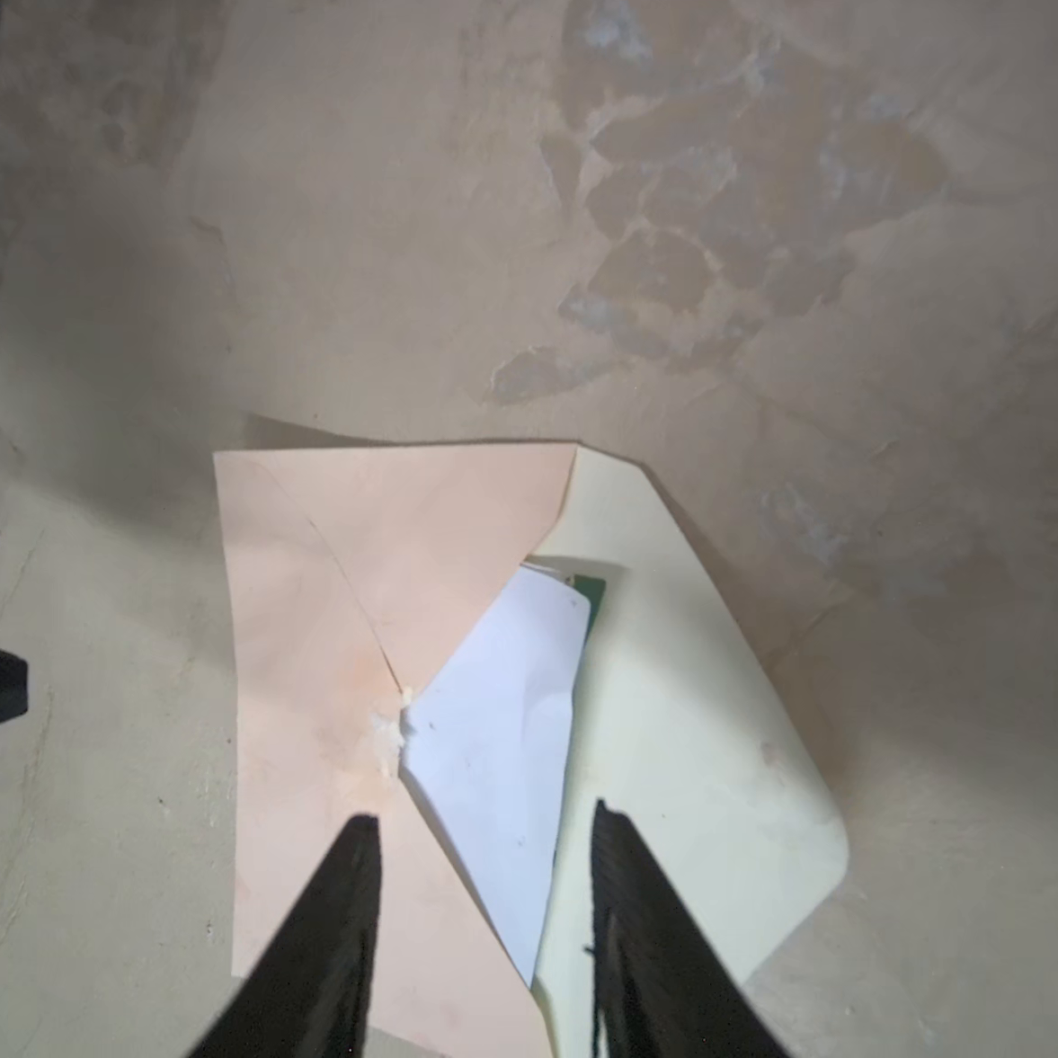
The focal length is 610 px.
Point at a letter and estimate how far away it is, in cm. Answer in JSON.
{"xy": [493, 744], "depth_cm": 16.8}
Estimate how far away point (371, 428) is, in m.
0.19
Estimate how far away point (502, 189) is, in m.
0.17
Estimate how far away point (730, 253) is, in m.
0.15
